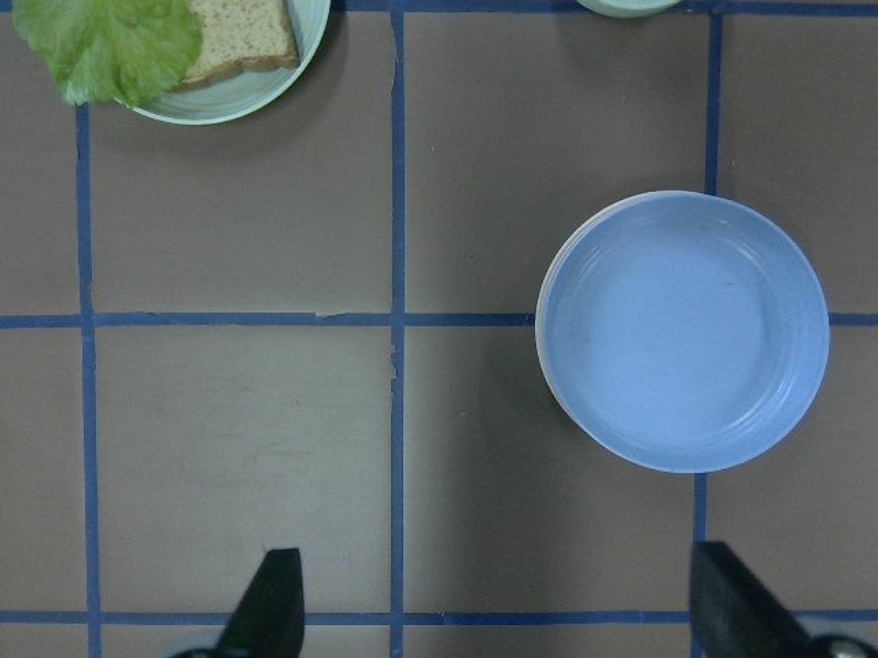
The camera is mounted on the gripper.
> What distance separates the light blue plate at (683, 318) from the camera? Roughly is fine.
49 cm
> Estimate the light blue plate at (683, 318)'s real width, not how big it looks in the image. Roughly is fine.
22 cm
